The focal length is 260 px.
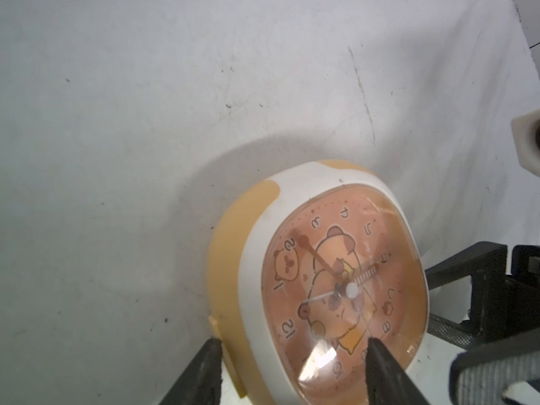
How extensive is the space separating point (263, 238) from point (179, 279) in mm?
44

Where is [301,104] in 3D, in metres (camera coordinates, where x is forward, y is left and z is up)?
(0.141, -0.018, 0.049)

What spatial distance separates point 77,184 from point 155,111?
0.038 m

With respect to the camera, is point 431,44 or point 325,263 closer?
point 325,263

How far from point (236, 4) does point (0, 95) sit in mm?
100

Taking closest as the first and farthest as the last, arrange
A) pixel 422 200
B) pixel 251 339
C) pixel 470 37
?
pixel 251 339 → pixel 422 200 → pixel 470 37

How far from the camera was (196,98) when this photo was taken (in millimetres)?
119

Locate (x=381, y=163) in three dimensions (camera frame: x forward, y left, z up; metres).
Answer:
(0.162, -0.070, 0.023)

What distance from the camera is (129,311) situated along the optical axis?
0.102m

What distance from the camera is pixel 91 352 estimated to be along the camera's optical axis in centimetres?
9.6

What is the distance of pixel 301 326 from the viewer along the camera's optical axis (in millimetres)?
98

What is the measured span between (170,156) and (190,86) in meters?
0.031

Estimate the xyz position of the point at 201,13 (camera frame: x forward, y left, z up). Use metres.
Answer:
(0.124, 0.031, 0.081)

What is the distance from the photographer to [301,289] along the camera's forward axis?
100 mm

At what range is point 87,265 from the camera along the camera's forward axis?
99 millimetres

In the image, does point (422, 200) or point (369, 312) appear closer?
point (369, 312)

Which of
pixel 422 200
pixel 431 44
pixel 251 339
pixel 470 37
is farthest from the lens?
pixel 470 37

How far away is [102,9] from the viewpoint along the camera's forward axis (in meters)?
0.108

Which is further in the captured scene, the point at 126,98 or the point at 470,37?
the point at 470,37

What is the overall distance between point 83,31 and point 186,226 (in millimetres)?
79

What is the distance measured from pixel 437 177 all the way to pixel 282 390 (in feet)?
0.560

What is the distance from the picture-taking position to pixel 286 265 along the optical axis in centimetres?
9.8

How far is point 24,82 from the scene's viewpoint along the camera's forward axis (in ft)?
0.316
